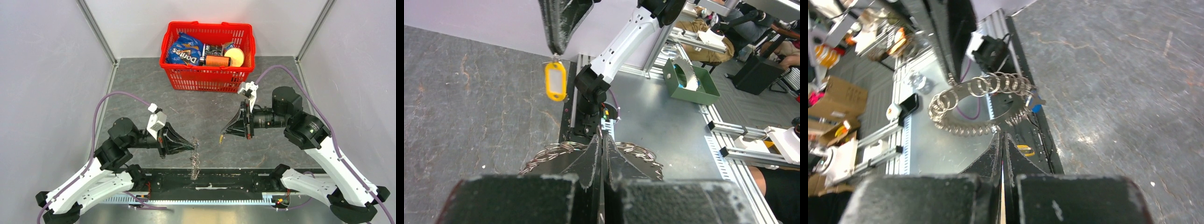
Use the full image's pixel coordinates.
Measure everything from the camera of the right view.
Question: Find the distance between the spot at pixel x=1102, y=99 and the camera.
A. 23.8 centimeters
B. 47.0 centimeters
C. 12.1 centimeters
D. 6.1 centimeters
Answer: B

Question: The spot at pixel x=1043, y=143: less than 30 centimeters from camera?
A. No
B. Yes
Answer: A

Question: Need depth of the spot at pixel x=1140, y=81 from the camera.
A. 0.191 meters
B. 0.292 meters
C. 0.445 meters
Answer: C

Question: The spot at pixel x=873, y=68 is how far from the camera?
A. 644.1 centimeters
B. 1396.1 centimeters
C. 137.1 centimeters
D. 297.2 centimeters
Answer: D

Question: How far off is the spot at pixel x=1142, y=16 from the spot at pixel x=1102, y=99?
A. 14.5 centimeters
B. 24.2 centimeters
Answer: B

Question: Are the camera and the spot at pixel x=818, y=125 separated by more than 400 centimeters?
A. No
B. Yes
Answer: A

